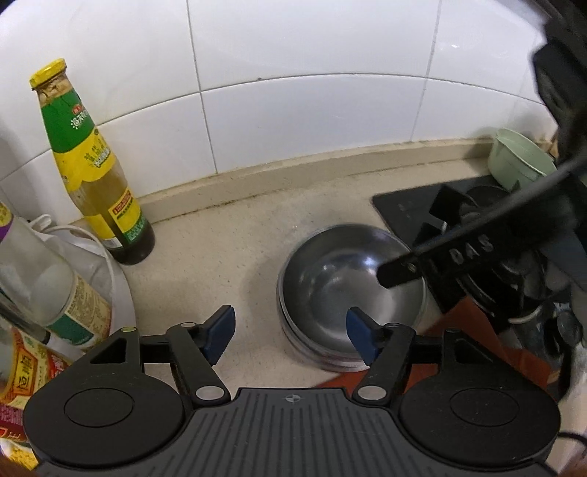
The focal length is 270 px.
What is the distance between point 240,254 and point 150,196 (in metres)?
0.140

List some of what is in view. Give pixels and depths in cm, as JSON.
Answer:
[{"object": "glossy white wall tiles", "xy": [312, 55], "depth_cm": 25.0}]

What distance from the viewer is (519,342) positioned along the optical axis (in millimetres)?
220

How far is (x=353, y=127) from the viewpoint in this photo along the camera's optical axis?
1.153 feet

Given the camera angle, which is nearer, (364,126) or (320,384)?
(320,384)

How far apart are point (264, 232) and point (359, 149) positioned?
19.1cm

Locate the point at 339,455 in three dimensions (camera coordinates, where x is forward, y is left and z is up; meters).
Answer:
(0.040, -0.009, -0.039)

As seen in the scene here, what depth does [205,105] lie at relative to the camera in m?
0.255

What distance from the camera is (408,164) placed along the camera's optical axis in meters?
0.427

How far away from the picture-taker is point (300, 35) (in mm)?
226

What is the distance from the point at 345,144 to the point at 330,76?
0.371 ft

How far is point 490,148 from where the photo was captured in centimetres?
44.9

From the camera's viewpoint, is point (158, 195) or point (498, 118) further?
point (498, 118)

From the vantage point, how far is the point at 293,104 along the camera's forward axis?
0.965 feet

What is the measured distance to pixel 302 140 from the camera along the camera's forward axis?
1.119ft

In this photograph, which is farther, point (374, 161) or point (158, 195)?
point (374, 161)

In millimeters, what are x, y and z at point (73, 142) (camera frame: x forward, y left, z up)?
(169, 193, 91)

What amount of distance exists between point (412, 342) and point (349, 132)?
333 millimetres
